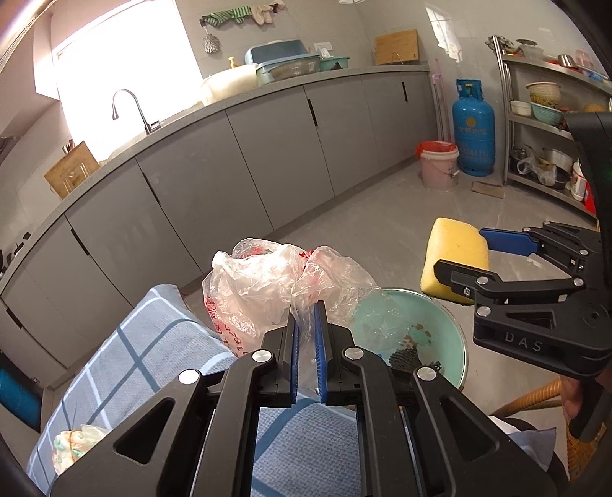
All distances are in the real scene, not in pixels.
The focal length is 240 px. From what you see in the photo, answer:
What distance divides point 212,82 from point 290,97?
1.226ft

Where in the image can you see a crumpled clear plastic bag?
[267, 283]

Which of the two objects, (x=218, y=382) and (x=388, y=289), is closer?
(x=218, y=382)

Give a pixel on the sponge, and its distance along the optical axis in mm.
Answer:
(453, 252), 153 mm

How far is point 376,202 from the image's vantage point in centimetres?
129.7

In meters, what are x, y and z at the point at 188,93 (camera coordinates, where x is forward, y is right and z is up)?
(1.111, -0.717, 0.988)

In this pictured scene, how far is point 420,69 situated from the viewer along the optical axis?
1.211m

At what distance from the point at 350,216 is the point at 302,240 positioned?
0.298 m

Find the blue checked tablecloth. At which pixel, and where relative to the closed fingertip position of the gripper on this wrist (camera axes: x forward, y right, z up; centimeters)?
[133,363], offset (10.5, -23.2, -12.0)

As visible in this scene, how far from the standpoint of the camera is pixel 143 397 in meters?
0.191

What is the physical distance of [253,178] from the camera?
1.038 metres

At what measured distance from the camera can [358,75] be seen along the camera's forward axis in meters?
1.041

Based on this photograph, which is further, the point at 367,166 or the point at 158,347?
the point at 367,166

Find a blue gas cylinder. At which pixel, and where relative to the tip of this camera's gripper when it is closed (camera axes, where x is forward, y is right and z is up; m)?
[472, 130], offset (0.912, 1.051, 0.782)

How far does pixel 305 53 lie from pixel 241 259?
5.333 ft

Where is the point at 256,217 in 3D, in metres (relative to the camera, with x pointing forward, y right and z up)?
(1.130, -0.227, 0.164)

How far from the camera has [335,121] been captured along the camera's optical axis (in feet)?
3.644

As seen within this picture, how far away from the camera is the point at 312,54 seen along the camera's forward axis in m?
1.010

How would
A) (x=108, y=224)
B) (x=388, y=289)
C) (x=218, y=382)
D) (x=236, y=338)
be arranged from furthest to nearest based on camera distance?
1. (x=108, y=224)
2. (x=388, y=289)
3. (x=236, y=338)
4. (x=218, y=382)

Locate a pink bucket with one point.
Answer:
(438, 164)

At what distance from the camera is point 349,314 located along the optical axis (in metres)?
0.125

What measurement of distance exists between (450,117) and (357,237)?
131.2 cm
